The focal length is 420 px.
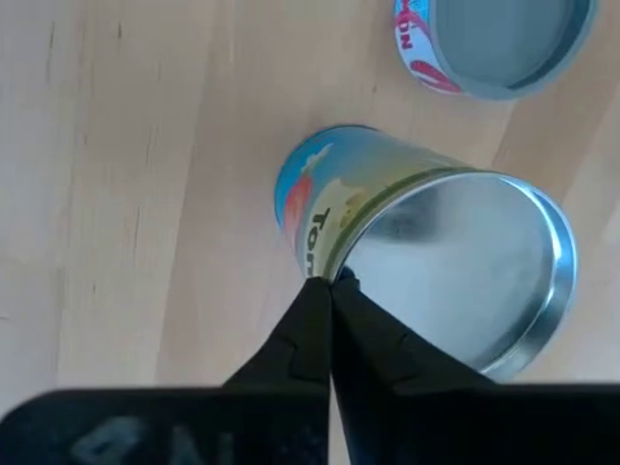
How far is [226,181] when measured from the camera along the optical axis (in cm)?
18.3

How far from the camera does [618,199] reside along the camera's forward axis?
0.226m

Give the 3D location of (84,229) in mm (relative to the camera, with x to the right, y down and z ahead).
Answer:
(-99, -1, 178)

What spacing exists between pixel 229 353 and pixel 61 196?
10.9cm

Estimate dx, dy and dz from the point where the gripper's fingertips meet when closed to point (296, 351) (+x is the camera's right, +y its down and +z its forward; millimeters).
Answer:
(-6, 1, -42)

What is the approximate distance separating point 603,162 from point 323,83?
0.148 metres

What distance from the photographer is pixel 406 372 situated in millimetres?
63

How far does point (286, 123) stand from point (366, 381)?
131 mm

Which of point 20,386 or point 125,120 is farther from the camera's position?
point 20,386

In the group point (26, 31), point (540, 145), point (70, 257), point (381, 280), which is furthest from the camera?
point (540, 145)

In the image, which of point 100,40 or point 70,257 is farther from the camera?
point 70,257

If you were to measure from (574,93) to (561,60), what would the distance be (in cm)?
5.0

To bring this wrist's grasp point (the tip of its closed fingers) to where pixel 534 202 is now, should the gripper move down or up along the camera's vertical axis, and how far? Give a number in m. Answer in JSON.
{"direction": "up", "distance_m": 0.026}

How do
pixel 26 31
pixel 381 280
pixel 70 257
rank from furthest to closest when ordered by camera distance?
pixel 70 257 > pixel 26 31 > pixel 381 280

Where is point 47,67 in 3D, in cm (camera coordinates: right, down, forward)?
(-10.1, -6.3, 15.3)

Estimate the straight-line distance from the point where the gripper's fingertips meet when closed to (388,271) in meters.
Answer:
0.025

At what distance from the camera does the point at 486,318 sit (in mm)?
133

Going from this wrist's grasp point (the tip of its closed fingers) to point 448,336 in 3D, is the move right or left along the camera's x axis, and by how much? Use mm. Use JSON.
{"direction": "right", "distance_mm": 39}

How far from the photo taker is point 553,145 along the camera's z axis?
20.7cm

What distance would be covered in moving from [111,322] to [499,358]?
16.6cm

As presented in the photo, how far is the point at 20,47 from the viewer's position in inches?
5.87

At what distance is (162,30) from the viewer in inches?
6.17

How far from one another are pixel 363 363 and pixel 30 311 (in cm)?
18.1

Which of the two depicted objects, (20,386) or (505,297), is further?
(20,386)

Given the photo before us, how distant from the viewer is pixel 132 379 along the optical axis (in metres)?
0.210

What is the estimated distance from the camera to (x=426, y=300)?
130 millimetres

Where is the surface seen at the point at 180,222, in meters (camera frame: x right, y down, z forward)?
(-0.058, -0.004, 0.185)
